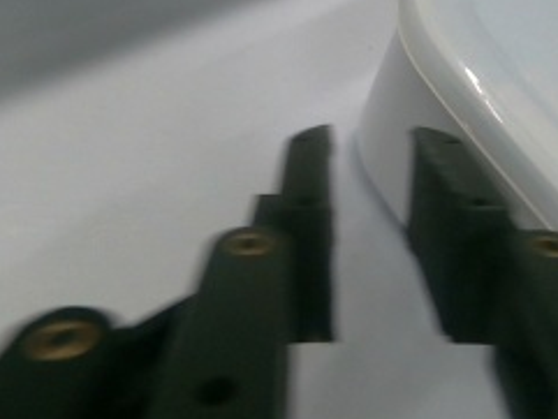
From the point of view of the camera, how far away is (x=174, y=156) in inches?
5.87

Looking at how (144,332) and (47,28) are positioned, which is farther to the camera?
(47,28)

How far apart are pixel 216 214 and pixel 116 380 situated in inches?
3.18

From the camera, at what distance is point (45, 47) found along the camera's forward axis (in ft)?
0.521

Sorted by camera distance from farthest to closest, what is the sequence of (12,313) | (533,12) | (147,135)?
(147,135) > (12,313) > (533,12)

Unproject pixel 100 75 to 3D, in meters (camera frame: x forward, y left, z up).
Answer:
(0.157, 0.053, 0.041)

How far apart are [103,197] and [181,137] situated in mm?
28

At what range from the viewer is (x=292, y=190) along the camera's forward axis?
9.0 cm

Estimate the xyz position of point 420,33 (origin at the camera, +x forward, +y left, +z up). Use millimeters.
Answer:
(100, -29, 37)

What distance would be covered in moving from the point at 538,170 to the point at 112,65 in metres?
0.127

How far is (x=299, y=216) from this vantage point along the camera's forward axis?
0.278 ft

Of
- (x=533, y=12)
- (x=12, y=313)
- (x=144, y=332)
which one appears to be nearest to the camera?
(x=144, y=332)

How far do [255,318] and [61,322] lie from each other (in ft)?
0.083

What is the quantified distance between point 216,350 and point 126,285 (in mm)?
79

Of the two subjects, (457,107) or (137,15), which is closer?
(457,107)

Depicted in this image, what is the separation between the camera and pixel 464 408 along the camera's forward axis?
0.422ft

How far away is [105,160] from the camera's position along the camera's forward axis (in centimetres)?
14.6

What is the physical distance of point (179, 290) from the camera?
0.133 meters

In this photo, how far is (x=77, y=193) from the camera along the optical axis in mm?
141

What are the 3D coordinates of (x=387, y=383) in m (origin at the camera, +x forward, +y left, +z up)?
(0.129, -0.028, -0.045)

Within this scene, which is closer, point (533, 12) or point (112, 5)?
point (533, 12)

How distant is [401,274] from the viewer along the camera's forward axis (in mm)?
142
